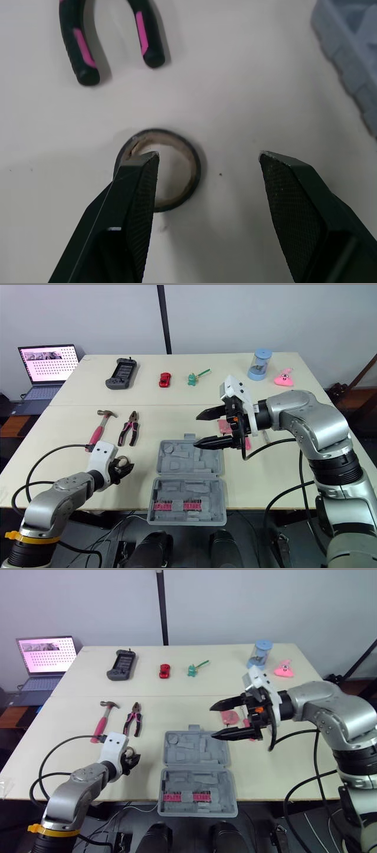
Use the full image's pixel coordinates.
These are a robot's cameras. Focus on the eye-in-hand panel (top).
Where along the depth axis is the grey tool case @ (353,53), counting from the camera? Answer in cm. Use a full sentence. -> In this image, the depth of the grey tool case @ (353,53) is roughly 12.4 cm.
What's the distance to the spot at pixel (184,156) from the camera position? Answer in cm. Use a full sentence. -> Measured from the camera, the spot at pixel (184,156) is 12.0 cm away.
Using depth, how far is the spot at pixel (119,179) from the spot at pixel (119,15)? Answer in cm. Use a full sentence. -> The spot at pixel (119,15) lies at a distance from the spot at pixel (119,179) of about 12.4 cm.
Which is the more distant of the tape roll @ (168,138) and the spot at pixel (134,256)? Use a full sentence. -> Between the tape roll @ (168,138) and the spot at pixel (134,256), the object deeper in the scene is the tape roll @ (168,138).
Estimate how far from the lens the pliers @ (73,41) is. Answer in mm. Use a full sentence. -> Seen from the camera, the pliers @ (73,41) lies at a depth of 132 mm.
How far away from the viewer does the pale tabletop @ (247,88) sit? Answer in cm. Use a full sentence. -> The pale tabletop @ (247,88) lies at roughly 13.3 cm from the camera.
